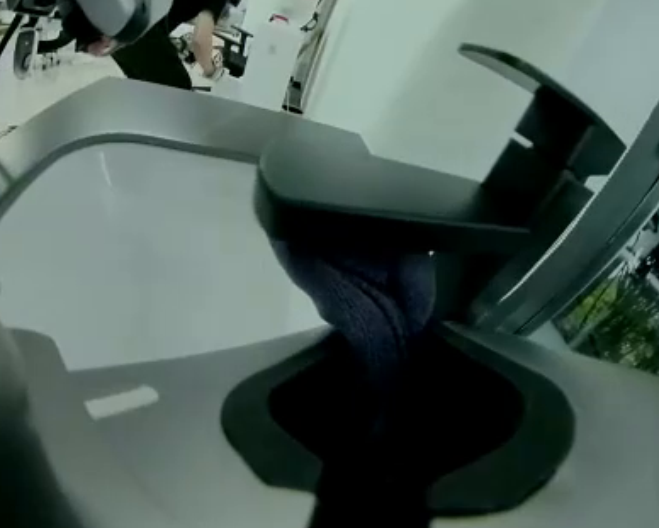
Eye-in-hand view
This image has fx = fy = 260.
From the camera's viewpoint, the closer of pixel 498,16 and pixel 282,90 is pixel 498,16.
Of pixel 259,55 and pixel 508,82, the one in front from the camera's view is pixel 508,82.
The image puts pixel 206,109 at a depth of 349 millimetres.
